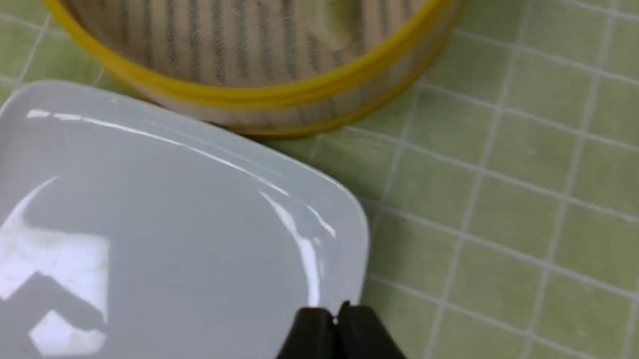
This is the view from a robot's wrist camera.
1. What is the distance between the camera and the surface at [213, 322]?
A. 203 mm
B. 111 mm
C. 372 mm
C.
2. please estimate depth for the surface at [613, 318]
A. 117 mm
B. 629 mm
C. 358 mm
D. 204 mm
C.
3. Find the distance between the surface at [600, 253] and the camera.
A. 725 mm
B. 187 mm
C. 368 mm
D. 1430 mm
C.
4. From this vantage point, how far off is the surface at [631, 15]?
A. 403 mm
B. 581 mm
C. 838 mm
A.
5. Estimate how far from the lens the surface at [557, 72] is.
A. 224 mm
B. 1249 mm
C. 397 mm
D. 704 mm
C.
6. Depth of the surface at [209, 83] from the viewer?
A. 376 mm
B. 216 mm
A.
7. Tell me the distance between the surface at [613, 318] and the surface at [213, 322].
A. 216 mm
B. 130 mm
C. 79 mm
A.
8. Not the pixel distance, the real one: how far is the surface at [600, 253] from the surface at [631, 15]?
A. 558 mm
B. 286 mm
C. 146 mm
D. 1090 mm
C.
